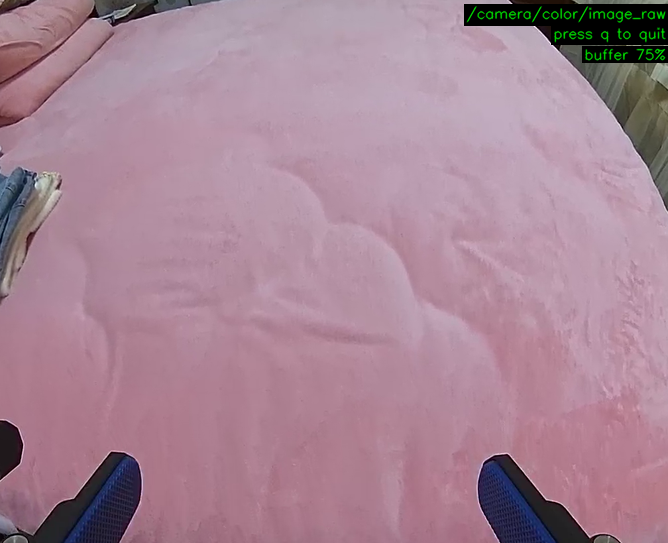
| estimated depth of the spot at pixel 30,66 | 1.013 metres. |
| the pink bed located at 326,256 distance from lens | 0.557 metres. |
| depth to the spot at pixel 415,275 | 0.539 metres. |
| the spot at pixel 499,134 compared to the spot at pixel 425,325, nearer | The spot at pixel 425,325. |
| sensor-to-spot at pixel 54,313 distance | 0.510 metres. |
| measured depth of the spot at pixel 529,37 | 1.059 metres. |
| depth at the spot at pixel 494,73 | 0.889 metres. |
